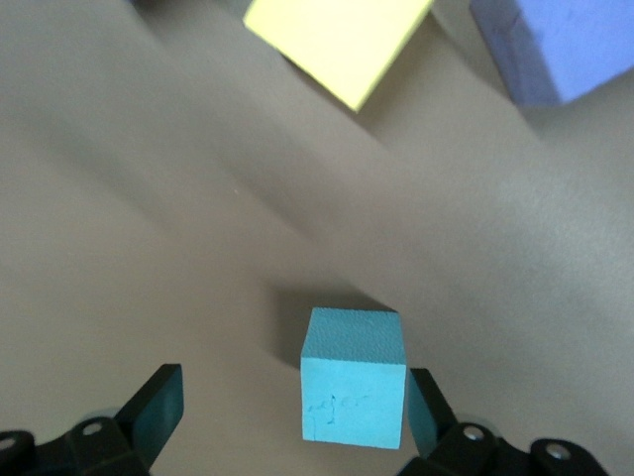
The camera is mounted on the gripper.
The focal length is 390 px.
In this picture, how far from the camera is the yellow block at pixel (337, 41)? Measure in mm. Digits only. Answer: 160
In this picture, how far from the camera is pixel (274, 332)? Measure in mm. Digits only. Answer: 280
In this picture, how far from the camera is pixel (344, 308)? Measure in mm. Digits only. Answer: 267
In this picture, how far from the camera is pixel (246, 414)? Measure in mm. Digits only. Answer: 309
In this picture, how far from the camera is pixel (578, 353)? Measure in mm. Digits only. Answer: 255
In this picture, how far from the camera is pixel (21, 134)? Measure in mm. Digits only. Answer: 256
